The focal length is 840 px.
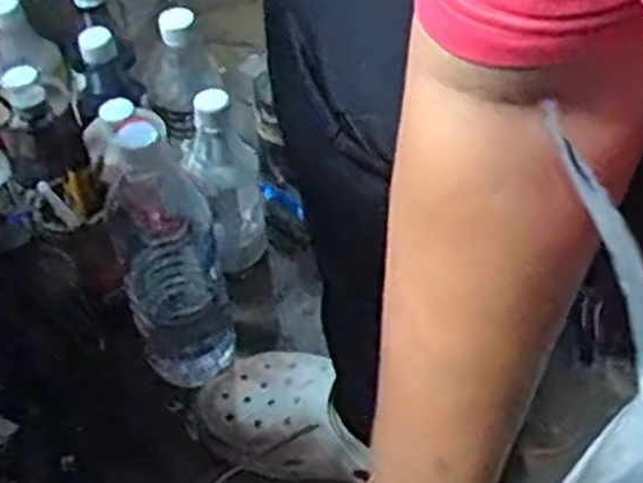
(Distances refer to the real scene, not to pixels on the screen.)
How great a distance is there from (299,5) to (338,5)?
0.020 m

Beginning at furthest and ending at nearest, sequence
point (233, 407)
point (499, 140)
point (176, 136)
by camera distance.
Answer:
point (176, 136), point (233, 407), point (499, 140)

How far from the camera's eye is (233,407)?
0.651 meters

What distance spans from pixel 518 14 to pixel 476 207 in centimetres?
7.6

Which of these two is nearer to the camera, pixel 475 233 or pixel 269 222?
pixel 475 233

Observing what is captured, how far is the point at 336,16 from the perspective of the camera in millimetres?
401

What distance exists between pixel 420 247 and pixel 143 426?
1.505 ft

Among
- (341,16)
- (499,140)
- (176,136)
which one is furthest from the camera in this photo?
(176,136)

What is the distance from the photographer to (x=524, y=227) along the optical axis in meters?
0.309

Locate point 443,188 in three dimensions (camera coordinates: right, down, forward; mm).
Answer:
(44, -19, 300)

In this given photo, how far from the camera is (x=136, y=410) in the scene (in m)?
0.701

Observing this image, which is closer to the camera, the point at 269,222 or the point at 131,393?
the point at 131,393

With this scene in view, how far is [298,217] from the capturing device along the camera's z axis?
851 millimetres

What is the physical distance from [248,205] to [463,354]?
1.486ft

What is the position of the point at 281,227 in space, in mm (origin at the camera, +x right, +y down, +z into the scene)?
(-40, -14, 834)

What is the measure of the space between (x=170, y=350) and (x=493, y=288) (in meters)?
0.440

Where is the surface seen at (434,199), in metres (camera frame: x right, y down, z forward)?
(0.041, -0.015, 0.302)

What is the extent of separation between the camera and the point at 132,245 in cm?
70.8

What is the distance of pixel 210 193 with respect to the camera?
71.7cm

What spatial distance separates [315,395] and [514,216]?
14.73 inches

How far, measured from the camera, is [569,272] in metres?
0.332

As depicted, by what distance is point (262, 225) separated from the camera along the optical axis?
0.792 metres
